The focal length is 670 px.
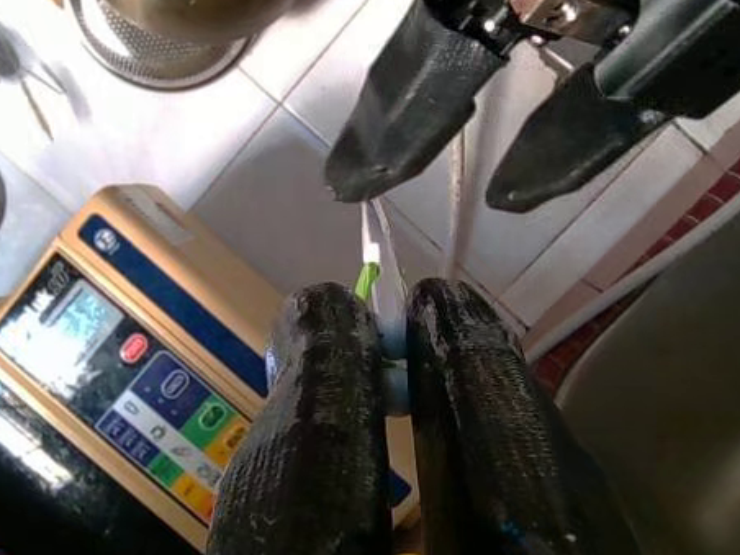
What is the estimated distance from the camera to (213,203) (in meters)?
0.560

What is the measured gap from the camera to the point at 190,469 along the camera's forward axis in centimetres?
39.4

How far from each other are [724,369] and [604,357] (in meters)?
0.076

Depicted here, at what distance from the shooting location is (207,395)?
389 millimetres

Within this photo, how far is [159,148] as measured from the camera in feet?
1.835

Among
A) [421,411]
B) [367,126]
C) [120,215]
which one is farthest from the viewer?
[120,215]

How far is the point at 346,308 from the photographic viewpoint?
8.8cm

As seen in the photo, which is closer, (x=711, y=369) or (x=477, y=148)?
(x=711, y=369)

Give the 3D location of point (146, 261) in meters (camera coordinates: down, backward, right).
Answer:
(-0.010, -0.386, -0.134)

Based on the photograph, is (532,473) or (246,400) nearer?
(532,473)

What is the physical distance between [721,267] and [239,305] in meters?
0.307

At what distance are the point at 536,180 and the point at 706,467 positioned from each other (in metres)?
0.340

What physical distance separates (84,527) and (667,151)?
1.633 ft

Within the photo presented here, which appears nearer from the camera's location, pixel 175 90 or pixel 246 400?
pixel 246 400

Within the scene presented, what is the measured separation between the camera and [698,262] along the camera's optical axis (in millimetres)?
430

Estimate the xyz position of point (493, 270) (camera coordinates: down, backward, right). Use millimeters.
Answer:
(-5, -540, 99)

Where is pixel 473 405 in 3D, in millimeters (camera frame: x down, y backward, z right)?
(13, -70, 11)

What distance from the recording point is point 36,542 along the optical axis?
41.0 cm

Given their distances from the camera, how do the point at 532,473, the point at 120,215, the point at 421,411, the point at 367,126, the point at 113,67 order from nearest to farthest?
the point at 532,473, the point at 421,411, the point at 367,126, the point at 120,215, the point at 113,67

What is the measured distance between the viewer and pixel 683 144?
51.9cm

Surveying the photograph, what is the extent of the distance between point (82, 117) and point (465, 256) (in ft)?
1.147

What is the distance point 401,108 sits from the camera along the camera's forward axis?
165mm

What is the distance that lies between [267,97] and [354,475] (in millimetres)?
522
